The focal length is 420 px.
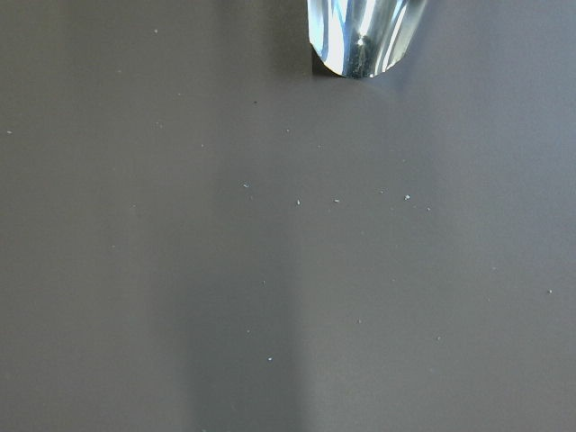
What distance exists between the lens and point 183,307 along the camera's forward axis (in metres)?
0.323

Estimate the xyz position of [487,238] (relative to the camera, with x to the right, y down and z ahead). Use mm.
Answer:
(144, 17, 303)

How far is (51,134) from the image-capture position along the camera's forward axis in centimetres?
33.1

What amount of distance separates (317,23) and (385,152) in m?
0.103

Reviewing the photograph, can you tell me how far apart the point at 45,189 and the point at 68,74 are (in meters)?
0.094

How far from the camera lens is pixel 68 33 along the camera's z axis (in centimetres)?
33.0

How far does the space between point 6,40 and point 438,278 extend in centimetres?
38.9

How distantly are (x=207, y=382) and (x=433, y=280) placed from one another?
0.618 feet

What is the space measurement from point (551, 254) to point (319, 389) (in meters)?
0.196

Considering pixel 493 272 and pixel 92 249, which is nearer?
pixel 493 272

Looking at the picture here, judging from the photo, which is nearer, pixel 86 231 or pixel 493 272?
pixel 493 272

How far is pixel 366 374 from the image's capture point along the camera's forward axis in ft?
1.019

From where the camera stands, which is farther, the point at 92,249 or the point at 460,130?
the point at 92,249

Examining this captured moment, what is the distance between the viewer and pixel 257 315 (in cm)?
31.8

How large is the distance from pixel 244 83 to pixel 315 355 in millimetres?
214

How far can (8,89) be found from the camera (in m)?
0.335

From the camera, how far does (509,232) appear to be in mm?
301

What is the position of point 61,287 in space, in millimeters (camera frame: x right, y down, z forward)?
(-181, 58, 331)

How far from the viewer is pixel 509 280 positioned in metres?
0.301

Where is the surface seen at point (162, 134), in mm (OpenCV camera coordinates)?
(-98, -62, 324)

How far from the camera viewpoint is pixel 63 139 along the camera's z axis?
0.331 meters
